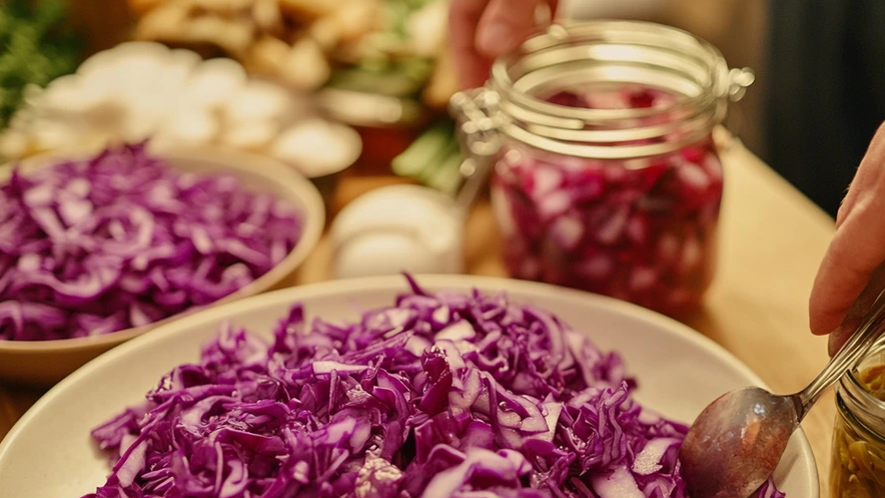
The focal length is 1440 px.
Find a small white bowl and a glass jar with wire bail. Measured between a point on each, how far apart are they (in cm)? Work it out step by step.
Small white bowl: at (82, 348), depth ≈ 59.1 cm
Glass jar with wire bail: at (606, 157), depth ≈ 61.3 cm
Gap across the image ≈ 23.2 cm
Depth gap = 61.3 − 59.1 = 2.2 cm
Distance = √(gap across the image² + depth gap²) = √(23.2² + 2.2²) = 23.3 cm
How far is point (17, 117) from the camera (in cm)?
80.7
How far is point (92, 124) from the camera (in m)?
0.787
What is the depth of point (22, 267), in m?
0.637
